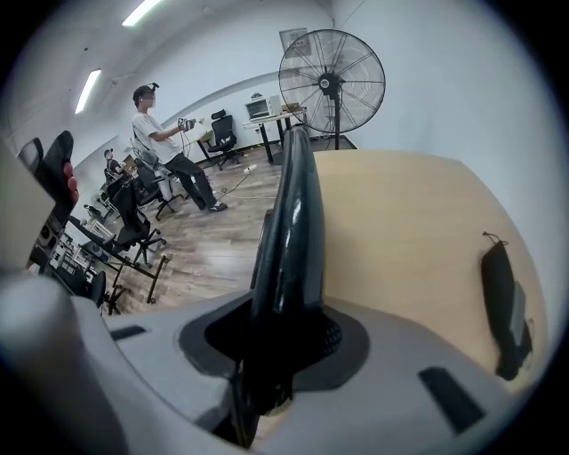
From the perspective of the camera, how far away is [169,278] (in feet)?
3.932

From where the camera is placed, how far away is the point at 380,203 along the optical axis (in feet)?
0.989

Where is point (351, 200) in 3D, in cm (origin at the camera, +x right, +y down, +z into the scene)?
(20.0, -7.0, 32.9)

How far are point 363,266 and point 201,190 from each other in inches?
71.58

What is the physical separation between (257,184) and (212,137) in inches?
81.24

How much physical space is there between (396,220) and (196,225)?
6.326 feet

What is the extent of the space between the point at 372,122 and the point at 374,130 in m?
0.126

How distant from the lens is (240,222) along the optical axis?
147.0 centimetres

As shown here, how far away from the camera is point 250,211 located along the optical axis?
5.101ft

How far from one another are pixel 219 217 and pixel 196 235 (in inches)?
13.97

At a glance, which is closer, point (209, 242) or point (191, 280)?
point (191, 280)

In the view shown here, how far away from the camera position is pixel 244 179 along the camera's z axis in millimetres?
2068

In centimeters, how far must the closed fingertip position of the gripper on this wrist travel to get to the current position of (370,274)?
20.9

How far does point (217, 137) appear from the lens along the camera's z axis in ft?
8.176

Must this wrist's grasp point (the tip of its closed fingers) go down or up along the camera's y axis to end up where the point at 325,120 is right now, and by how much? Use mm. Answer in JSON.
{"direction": "up", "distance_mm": 939}

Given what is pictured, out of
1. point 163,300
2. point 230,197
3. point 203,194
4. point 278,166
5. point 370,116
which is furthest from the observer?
point 278,166

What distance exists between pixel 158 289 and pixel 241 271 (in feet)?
3.524

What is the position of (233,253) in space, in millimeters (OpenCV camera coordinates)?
(-415, 260, 1233)

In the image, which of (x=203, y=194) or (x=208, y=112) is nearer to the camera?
(x=203, y=194)

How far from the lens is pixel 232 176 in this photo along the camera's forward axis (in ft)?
7.398

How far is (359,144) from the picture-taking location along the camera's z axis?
177.2 centimetres

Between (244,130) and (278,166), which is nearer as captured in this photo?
(278,166)

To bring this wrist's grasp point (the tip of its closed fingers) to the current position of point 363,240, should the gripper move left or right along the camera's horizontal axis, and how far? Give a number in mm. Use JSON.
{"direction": "right", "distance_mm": 190}

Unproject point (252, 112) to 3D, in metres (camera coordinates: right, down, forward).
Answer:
(-0.352, -1.620, 1.552)

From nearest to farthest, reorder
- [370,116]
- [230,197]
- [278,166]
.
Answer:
[370,116] → [230,197] → [278,166]

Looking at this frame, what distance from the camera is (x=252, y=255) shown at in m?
1.175

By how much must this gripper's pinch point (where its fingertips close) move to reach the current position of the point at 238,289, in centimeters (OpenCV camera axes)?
(-30.0, 45.3, 89.5)
